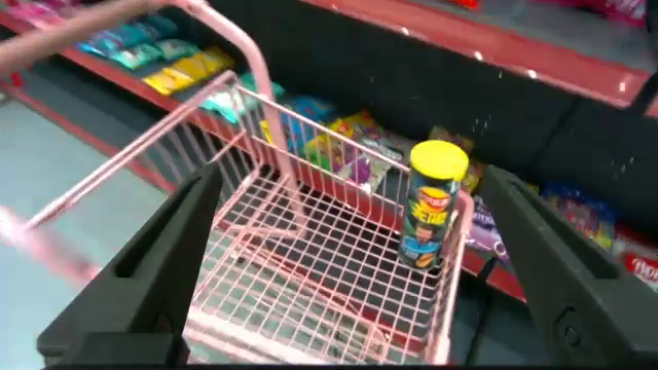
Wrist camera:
Q: How far is the spot at pixel (x=549, y=184) from where the picture was taken (inches)?
A: about 31.6 inches
Q: Let me know the depth of the spot at pixel (x=105, y=237). (Unit: inches)
A: about 50.7 inches
Q: How far off is the spot at pixel (x=60, y=165) from whoever took this picture (inches)?
A: about 60.7 inches
Q: When you look at this picture and think about how far things are from the camera, which would you say is nearer, the spot at pixel (x=432, y=162) or the spot at pixel (x=37, y=160)?
A: the spot at pixel (x=432, y=162)
Q: Need depth of the spot at pixel (x=381, y=75) from the camera. (Unit: inches)
A: about 34.2 inches
Q: Please tell me the depth of the spot at pixel (x=461, y=134) as seen from the camera. (Unit: inches)
A: about 33.8 inches
